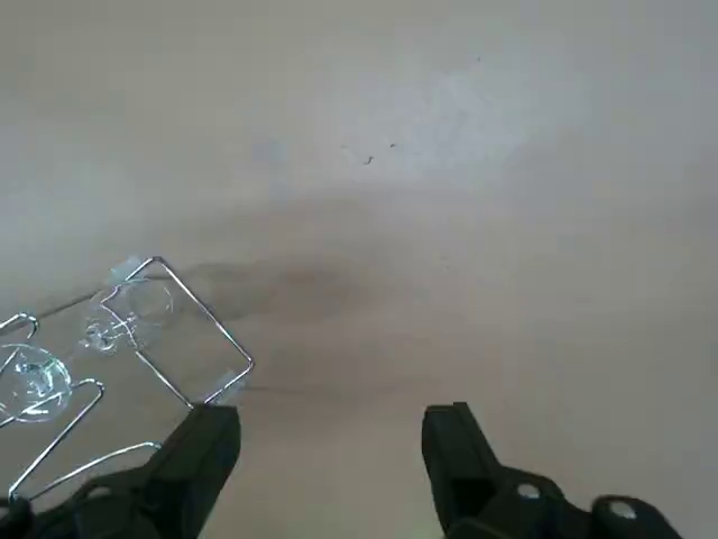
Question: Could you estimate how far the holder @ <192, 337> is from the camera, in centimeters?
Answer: 59.2 cm, roughly.

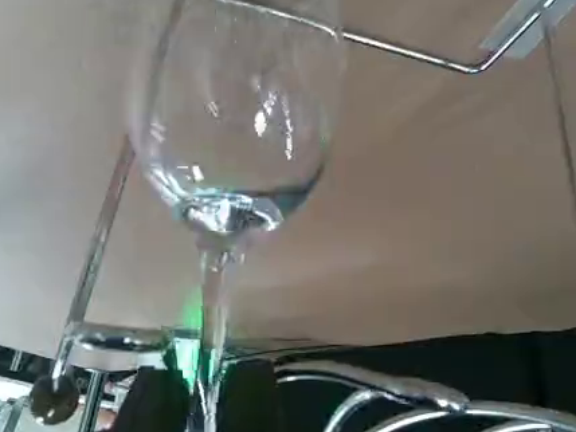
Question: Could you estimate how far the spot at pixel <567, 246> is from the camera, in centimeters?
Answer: 56.9 cm, roughly.

